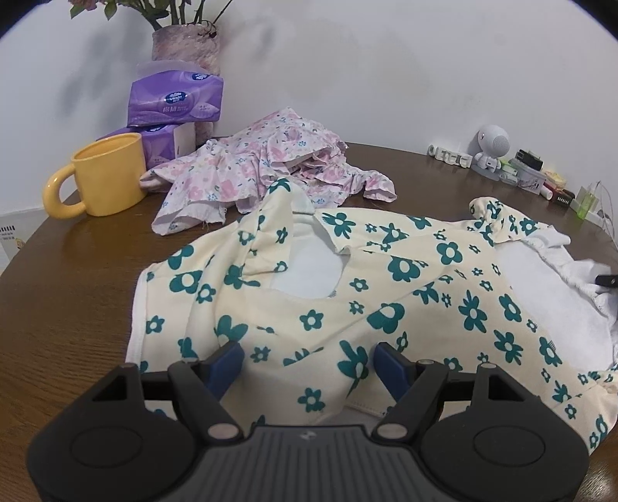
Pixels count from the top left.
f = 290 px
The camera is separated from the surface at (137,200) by 30 centimeters.
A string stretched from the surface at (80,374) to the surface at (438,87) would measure 75 centimeters.
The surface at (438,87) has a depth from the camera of 49 centimeters.
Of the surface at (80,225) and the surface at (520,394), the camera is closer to the surface at (520,394).
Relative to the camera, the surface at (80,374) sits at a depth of 14 centimeters.
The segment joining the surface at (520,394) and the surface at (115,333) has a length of 23 centimeters.
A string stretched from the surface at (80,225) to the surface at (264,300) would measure 26 centimeters.
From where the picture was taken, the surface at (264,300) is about 19 centimeters away.
